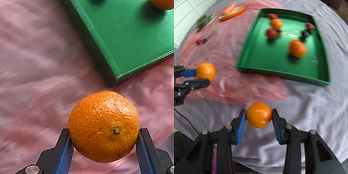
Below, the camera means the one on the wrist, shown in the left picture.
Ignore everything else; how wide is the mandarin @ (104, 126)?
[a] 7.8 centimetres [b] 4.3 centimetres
b
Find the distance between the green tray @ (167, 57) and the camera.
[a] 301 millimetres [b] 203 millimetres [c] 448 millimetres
b
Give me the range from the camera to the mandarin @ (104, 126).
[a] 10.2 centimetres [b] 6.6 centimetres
a
